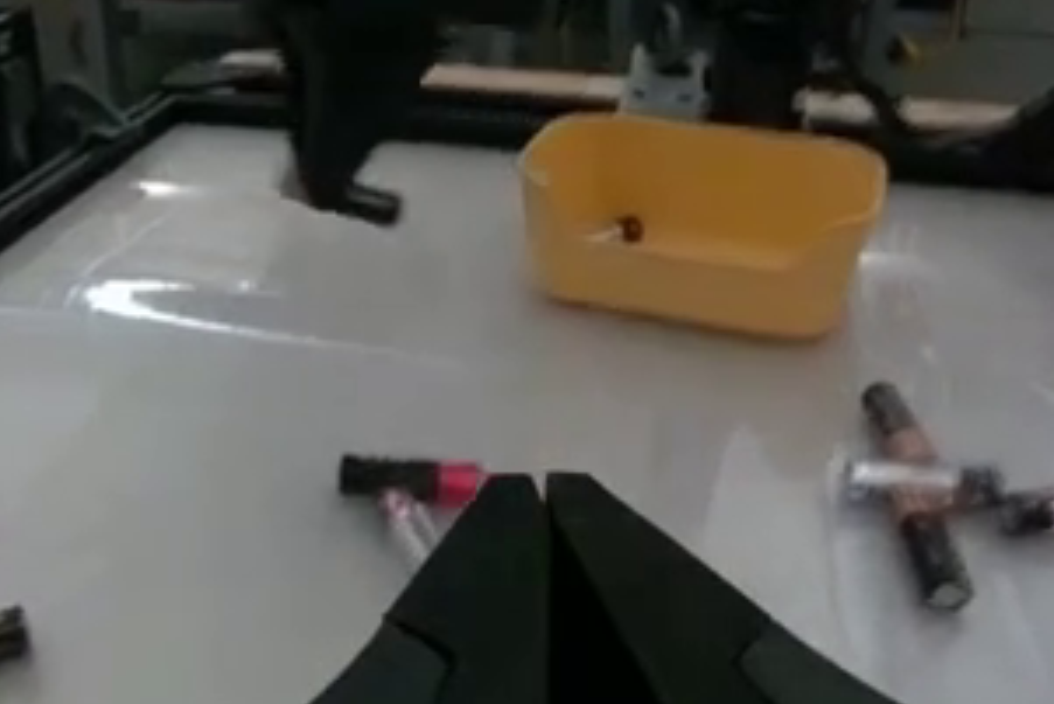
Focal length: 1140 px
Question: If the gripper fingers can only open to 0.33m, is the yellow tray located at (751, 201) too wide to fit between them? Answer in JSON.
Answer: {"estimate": false}

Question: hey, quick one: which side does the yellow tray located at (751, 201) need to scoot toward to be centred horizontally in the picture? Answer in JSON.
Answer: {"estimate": "left"}

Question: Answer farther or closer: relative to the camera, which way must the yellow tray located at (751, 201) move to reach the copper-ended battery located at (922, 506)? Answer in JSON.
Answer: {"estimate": "closer"}

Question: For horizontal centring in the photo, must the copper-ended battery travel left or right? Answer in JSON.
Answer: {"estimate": "left"}

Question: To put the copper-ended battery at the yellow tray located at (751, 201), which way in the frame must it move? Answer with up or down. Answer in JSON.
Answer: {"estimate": "up"}

